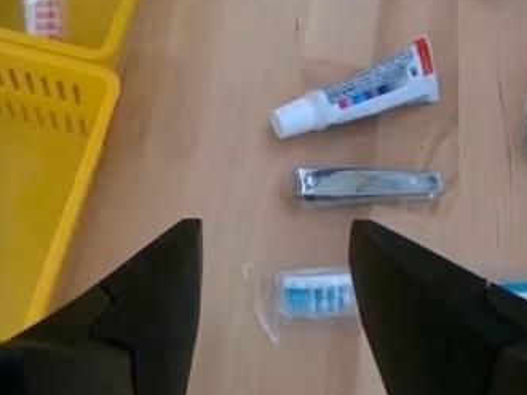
- gripper too close to the wrapped toothbrush at column 318, row 295. which way should it move sideways, left or right?
- left
- In this image, which way should the gripper move vertically to get farther from the wrapped toothbrush at column 318, row 295? Answer up or down.
- up
- Along the gripper's pointing axis, does a displacement of 68 mm bring the fingertips beyond the plane level with the wrapped toothbrush at column 318, row 295? True or false?
- false
